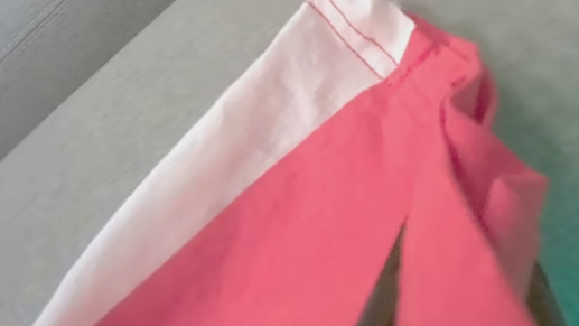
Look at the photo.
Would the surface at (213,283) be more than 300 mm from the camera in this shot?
No
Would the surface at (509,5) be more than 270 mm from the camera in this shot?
No
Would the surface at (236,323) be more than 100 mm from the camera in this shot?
Yes
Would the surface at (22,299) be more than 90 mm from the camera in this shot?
Yes
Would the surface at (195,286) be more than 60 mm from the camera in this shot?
Yes
